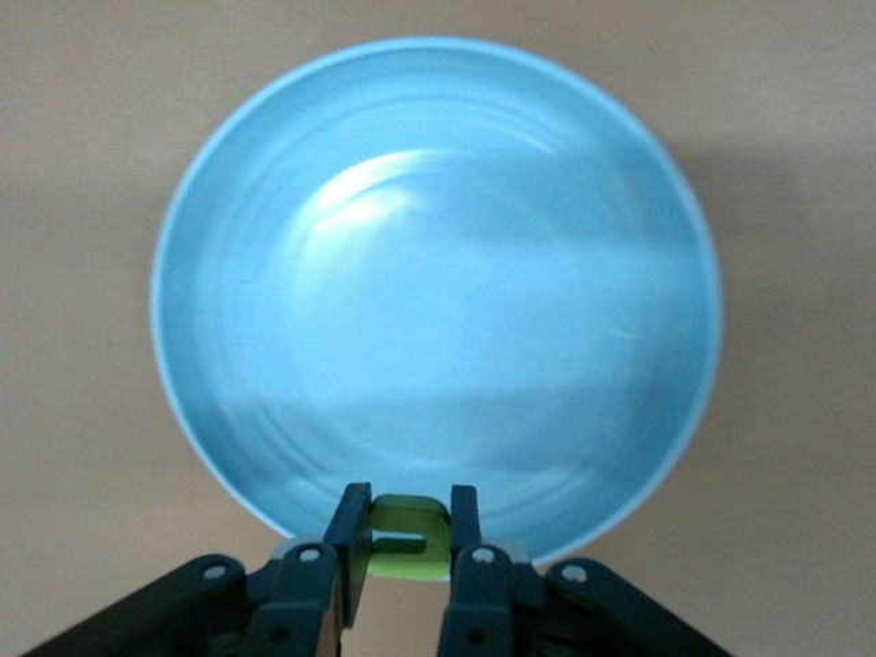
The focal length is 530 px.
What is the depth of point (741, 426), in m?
0.22
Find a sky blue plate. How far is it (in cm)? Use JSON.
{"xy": [435, 273], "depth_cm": 20.1}
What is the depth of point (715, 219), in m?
0.20
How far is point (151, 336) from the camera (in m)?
0.22
